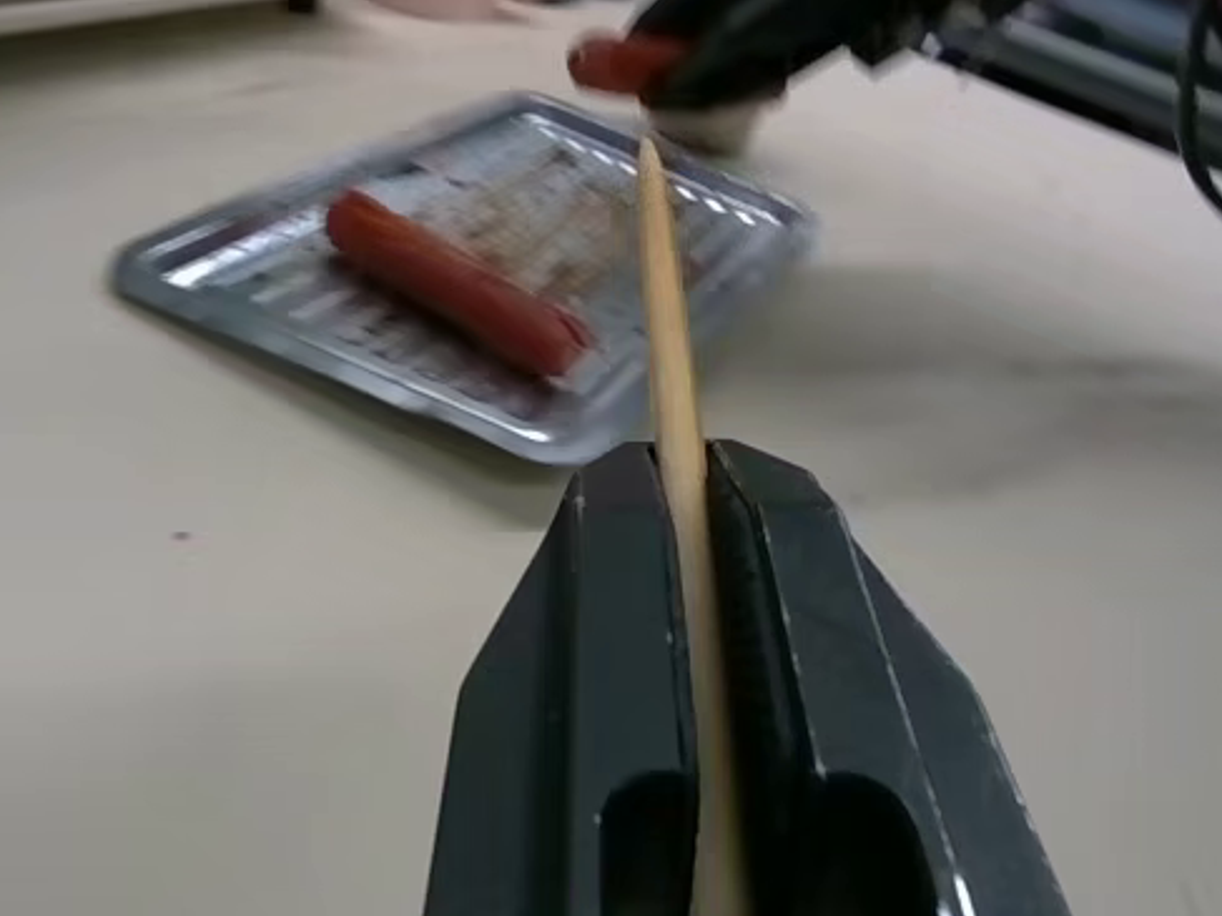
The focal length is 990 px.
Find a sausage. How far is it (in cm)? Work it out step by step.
Location: (395, 249)
Endpoints: (438, 316), (474, 256)
Span in the image = √((474 − 438)² + (316 − 256)²) = 70 px
Actual span ≈ 1.8 cm
Depth = focal length × actual span ÷ span in the image = 990 × 1.8 ÷ 70 = 25.5 cm
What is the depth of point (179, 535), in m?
0.18
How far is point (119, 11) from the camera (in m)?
0.32
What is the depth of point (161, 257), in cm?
25.5
